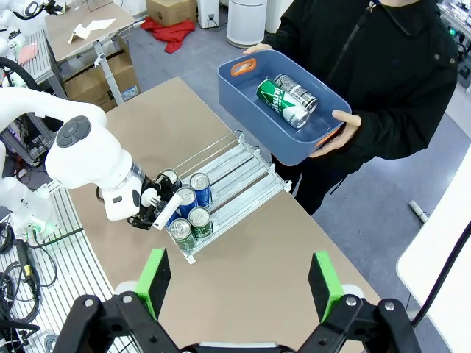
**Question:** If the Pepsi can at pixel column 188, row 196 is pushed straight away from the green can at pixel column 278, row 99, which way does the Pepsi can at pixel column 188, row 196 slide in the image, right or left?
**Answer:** left

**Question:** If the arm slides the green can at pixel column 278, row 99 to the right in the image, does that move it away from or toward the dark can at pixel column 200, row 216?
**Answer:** away from

